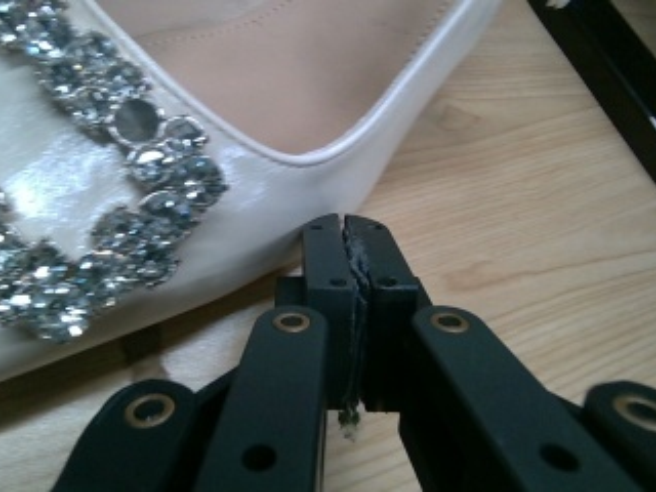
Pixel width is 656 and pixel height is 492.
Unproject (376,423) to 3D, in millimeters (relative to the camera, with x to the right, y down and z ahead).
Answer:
(11, 42, 106)

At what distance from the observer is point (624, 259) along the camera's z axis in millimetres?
172

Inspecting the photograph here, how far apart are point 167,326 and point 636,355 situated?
0.15 metres

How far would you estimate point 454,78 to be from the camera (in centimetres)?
18.0

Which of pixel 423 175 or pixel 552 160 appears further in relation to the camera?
pixel 552 160

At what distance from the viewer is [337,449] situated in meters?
0.10

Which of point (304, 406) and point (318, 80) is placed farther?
point (318, 80)

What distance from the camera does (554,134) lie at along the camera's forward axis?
0.624ft

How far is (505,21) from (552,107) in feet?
0.17

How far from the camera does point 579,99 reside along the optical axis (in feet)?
0.68

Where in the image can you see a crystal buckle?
(37, 195)

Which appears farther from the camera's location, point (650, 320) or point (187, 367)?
point (650, 320)

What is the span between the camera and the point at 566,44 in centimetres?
21.9

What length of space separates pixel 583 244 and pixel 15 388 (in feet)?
0.58

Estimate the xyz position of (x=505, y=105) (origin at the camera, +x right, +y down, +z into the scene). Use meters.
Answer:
(0.072, -0.057, 0.186)

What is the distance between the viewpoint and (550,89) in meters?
0.20

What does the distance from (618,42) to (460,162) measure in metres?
0.12

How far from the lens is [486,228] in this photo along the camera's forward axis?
0.499 feet
